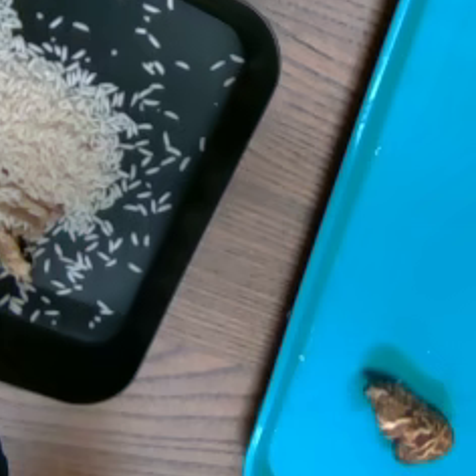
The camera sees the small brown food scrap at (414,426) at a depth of 33.1 cm.
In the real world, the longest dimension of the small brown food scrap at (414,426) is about 5.0 cm.
